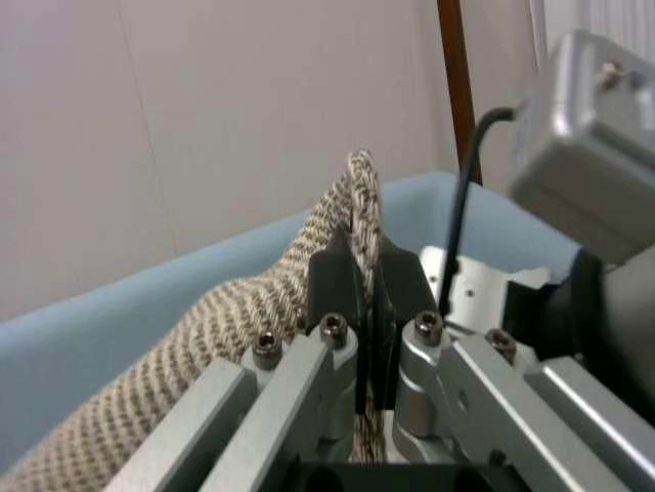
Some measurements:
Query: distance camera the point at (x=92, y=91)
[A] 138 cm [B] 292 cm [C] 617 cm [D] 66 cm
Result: [D]
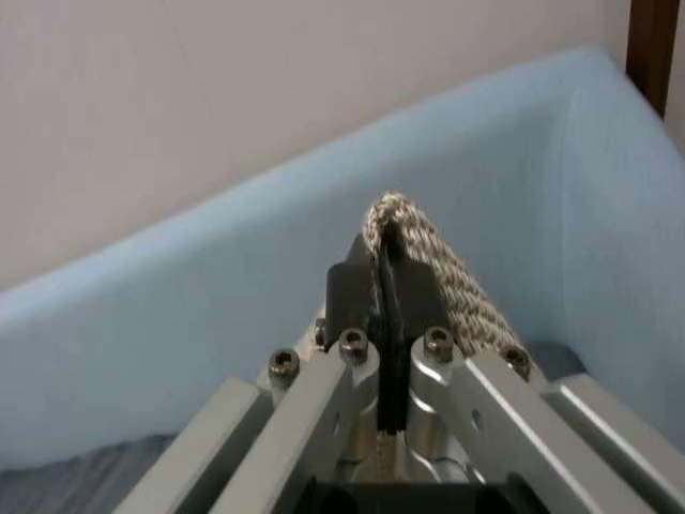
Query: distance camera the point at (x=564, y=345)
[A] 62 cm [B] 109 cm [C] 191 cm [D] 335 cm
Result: [A]
